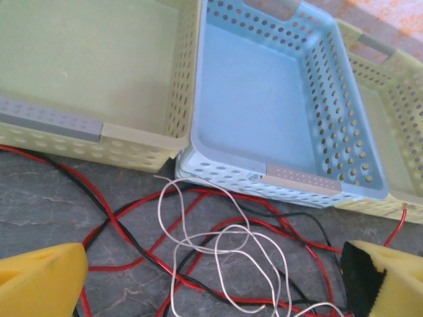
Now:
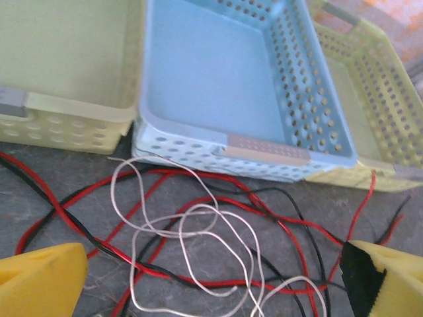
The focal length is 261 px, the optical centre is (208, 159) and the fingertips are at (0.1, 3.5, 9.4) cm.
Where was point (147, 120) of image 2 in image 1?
[197, 149]
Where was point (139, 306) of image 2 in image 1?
[176, 314]
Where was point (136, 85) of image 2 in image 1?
[187, 116]
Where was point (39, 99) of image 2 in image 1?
[110, 128]
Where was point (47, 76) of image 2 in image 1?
[106, 100]
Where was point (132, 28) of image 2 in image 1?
[182, 62]
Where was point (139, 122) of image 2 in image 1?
[187, 148]
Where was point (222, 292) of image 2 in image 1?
[250, 309]
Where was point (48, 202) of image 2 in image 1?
[104, 212]
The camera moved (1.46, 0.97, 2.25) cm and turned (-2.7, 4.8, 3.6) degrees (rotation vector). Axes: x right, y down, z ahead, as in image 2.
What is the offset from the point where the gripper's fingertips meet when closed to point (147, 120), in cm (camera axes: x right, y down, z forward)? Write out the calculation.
In image 1: (197, 149)
Lens distortion: small
Without the rotation = (197, 149) rotated by (2.7, -4.8, -3.6) degrees = (174, 138)
Shift in x = 174 − 147 = 27 px
Pixels from centre = 174 − 208 = -34 px
Depth = (focal length × move right − pixels from centre × move ahead) / shift = (261 × 1.46 − (-34) × 2.25) / 27 = (381.06 − (-76.5)) / 27 = 457.56 / 27 = 16.9 cm
Right of the camera = (x − centre x) × depth / focal length = (147 − 208) × 16.9 / 261 = -3.9 cm
Down from the camera = (y − centre y) × depth / focal length = (120 − 159) × 16.9 / 261 = -2.5 cm
Offset = (right, down, depth) − fingertips = (-3.9, -2.5, 16.9) − (0.1, 3.5, 9.4) = (-4.0, -6.0, 7.5) cm
Would the fingertips close on that exact spot? no
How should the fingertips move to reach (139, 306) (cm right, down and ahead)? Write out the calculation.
In image 1: (176, 314)
Lens distortion: small
Without the rotation = (176, 314) rotated by (2.7, -4.8, -3.6) degrees = (164, 302)
Shift in x = 164 − 139 = 25 px
Pixels from centre = 164 − 208 = -44 px
Depth = (focal length × move right − pixels from centre × move ahead) / shift = (261 × 1.46 − (-44) × 2.25) / 25 = (381.06 − (-99)) / 25 = 480.06 / 25 = 19.2 cm
Right of the camera ≈ -5.2 cm
Down from the camera ≈ 11.0 cm
Offset = (right, down, depth) − fingertips = (-5.2, 11.0, 19.2) − (0.1, 3.5, 9.4) = (-5.3, 7.5, 9.8) cm
Would the fingertips close on that exact spot? no
